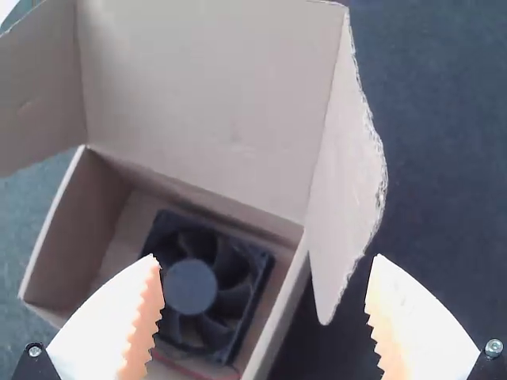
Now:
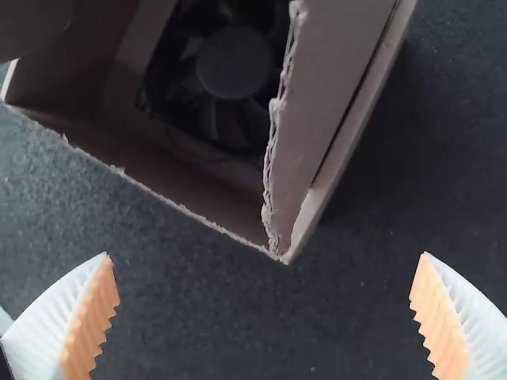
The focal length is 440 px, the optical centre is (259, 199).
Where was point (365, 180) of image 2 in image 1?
[291, 365]
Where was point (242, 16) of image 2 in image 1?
[195, 249]
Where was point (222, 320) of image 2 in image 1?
out of view
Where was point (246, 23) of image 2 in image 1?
[198, 255]
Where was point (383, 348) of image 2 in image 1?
out of view
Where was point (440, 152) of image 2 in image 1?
[348, 340]
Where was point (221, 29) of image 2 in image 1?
[180, 261]
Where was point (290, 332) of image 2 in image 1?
out of view
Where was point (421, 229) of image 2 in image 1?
out of view
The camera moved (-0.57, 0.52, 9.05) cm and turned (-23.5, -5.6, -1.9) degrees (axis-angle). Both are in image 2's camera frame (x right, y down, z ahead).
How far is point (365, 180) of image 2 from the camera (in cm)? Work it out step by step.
Same point in image 1: (291, 365)
Lens distortion: too large to triangulate
Depth by eye ≈ 23.9 cm
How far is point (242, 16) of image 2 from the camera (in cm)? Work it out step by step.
Same point in image 1: (195, 249)
Lens distortion: too large to triangulate
Depth by eye ≈ 22.2 cm
